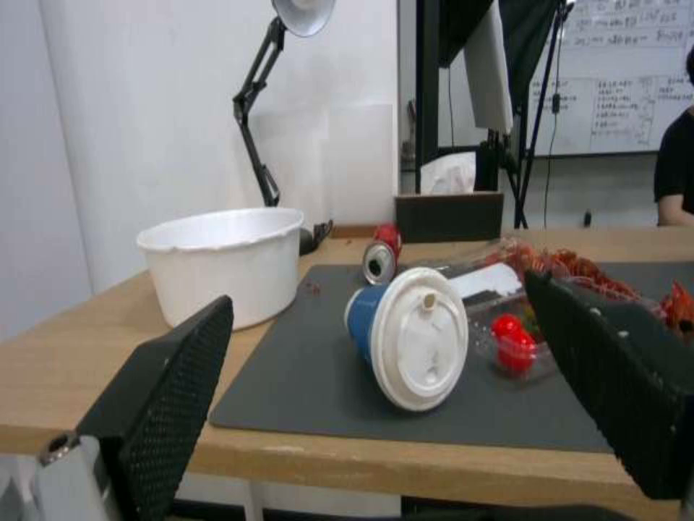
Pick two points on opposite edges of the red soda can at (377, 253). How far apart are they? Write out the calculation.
Physical size ≈ 5.1 cm
Edges: (365, 250), (398, 258)
Size in pixels = √((398 − 365)² + (258 − 250)²) = 34 px
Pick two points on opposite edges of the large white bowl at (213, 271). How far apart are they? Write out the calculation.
Physical size ≈ 17.8 cm
Edges: (153, 279), (297, 262)
Size in pixels = √((297 − 153)² + (279 − 262)²) = 145 px
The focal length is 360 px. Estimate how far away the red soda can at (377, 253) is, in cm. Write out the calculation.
Distance from the camera = focal length × physical size / size in pixels = 360 × 5.1 / 34 = 54.0 cm
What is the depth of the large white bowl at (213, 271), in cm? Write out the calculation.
Distance from the camera = focal length × physical size / size in pixels = 360 × 17.8 / 145 = 44.2 cm
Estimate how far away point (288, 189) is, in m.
0.904
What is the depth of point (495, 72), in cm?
125.0
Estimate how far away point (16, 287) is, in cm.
80.8
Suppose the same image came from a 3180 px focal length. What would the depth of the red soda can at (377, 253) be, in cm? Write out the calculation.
Distance from the camera = focal length × physical size / size in pixels = 3180 × 5.1 / 34 = 477.0 cm
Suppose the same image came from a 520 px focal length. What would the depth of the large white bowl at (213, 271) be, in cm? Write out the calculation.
Distance from the camera = focal length × physical size / size in pixels = 520 × 17.8 / 145 = 63.8 cm
